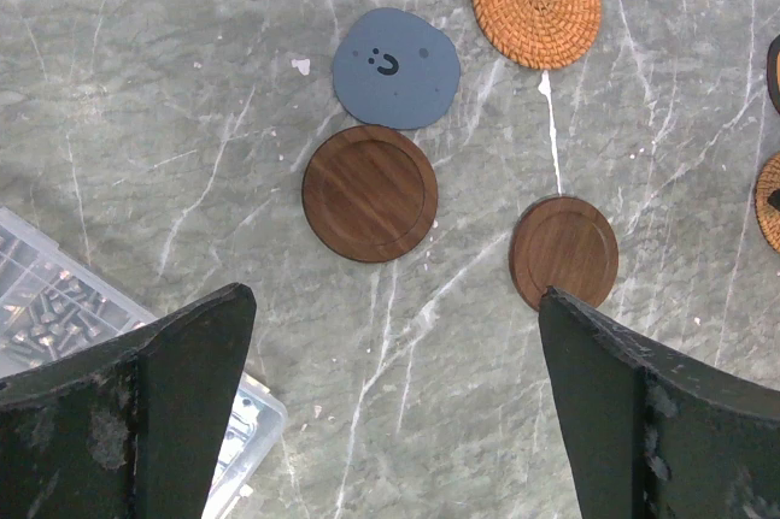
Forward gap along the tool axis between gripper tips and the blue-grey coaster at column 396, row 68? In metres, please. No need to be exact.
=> 0.23 metres
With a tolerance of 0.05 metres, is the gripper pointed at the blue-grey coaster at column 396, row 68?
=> No
